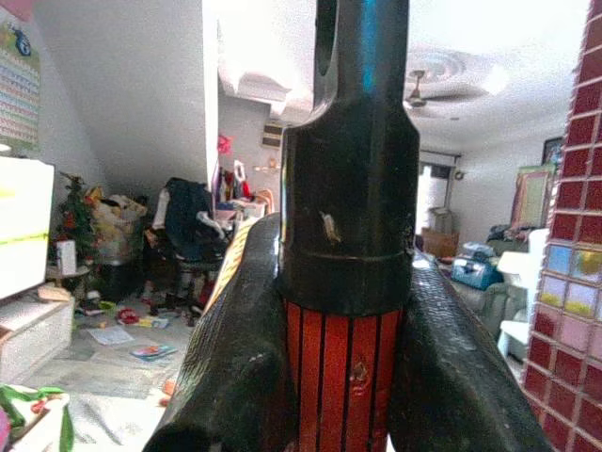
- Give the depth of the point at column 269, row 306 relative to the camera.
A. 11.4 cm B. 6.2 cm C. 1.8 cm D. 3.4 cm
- B. 6.2 cm
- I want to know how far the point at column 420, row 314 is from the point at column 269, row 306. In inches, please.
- 1.0 in
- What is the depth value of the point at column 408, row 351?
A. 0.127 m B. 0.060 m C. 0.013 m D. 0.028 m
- B. 0.060 m
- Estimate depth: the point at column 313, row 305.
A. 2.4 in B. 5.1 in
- A. 2.4 in
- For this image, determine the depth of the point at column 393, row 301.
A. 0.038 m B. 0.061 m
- B. 0.061 m
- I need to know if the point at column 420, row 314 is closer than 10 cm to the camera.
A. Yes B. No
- A. Yes
